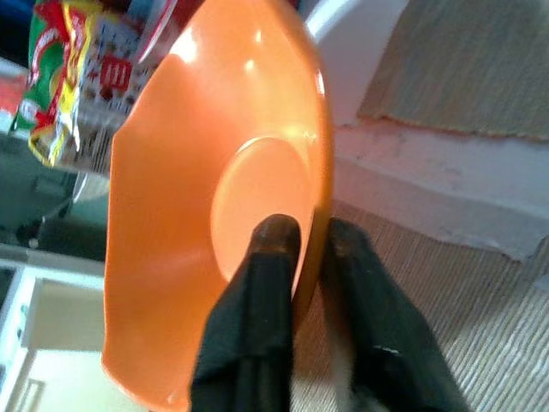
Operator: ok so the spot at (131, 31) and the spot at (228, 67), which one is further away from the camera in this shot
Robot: spot at (131, 31)
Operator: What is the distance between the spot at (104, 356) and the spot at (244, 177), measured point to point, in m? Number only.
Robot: 0.121
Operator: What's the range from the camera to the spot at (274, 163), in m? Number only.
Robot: 0.170
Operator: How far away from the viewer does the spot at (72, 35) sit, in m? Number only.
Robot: 0.289
